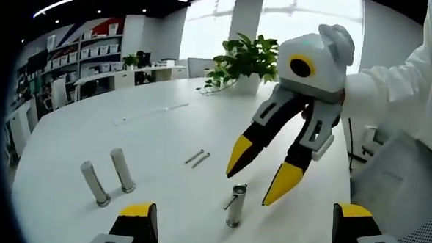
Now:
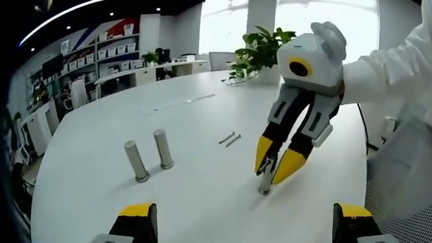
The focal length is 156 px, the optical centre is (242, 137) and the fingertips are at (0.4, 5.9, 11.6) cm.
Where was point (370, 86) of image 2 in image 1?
[372, 102]
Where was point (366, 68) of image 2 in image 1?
[368, 82]
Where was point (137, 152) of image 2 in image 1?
[94, 174]
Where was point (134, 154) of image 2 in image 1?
[91, 176]
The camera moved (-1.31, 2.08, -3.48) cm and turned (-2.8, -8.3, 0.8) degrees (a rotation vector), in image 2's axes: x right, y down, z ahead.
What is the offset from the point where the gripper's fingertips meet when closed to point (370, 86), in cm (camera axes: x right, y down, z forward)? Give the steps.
Match in image 1: (372, 102)
Lens distortion: too large to triangulate
Depth by eye ≈ 17.2 cm
Right of the camera ≈ 20.0 cm
Down from the camera ≈ -8.0 cm
From the fingertips = (right, down, depth) − fingertips = (20.0, -8.0, 17.2) − (0.4, 5.9, 11.6) = (19.6, -13.9, 5.6) cm
Between the fingers? no
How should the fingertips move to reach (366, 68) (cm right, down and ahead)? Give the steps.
Match in image 1: (368, 82)
Lens distortion: too large to triangulate
Depth by eye ≈ 16.6 cm
Right of the camera ≈ 19.4 cm
Down from the camera ≈ -10.8 cm
From the fingertips = (right, down, depth) − fingertips = (19.4, -10.8, 16.6) − (0.4, 5.9, 11.6) = (19.0, -16.7, 5.0) cm
Between the fingers? no
